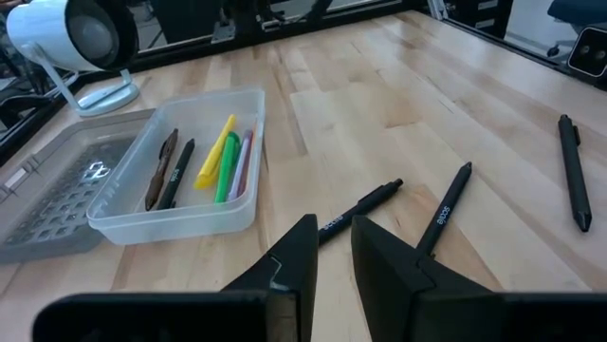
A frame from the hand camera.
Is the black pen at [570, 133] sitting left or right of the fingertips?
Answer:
Right
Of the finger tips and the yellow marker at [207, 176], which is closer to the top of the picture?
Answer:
The yellow marker at [207, 176]
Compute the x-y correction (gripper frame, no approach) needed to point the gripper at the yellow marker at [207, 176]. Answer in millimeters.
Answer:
109 mm left; 50 mm down
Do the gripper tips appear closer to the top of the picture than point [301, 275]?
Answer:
Yes
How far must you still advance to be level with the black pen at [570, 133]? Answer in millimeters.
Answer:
180 mm
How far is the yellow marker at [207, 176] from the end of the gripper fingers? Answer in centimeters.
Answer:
22.2 cm
